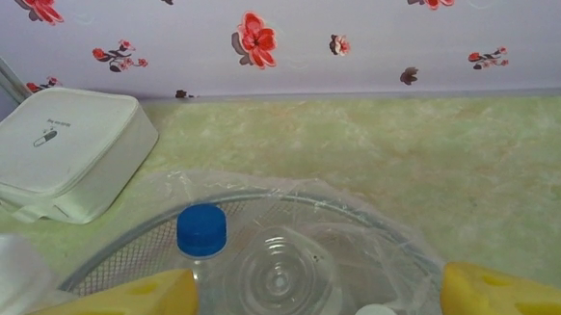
The blue-capped bottle at (201, 238) lies ahead of the gripper tips, along the gripper axis, by 126 millimetres.
I need to move sideways to line up with the blue-capped bottle at (201, 238), and the move is 73 millimetres to the left.
